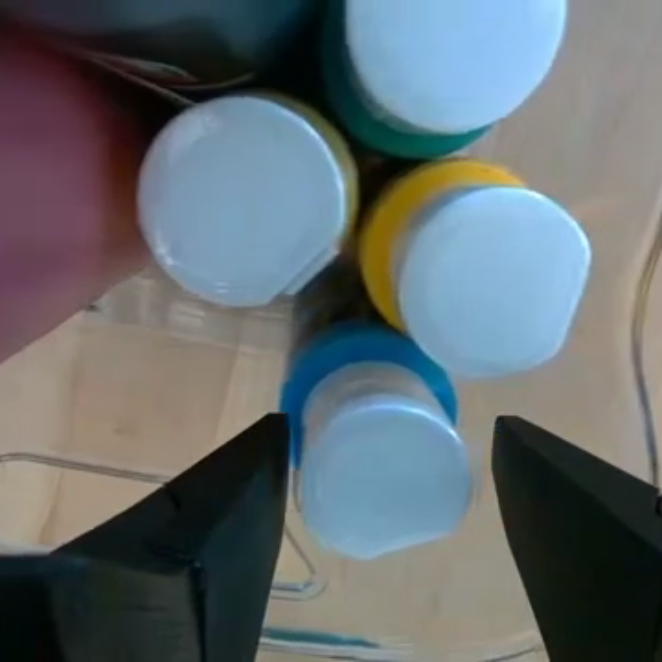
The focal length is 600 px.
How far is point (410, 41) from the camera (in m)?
0.070
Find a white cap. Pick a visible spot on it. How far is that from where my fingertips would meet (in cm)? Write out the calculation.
Where the fingertips would meet: pixel (389, 441), depth: about 11.0 cm
White cap: pixel (449, 56), depth: about 7.1 cm
Ahead = object depth - fingertip depth = 7.1 - 11.0 = -3.9 cm
Right of the fingertips: about 0.4 cm
Down from the fingertips: about -5.3 cm
Straight-line distance = sqrt(ahead^2 + right^2 + down^2) = sqrt((-3.9)^2 + 0.4^2 + (-5.3)^2) = 6.6 cm
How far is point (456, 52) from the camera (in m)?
0.071
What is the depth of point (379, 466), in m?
0.086
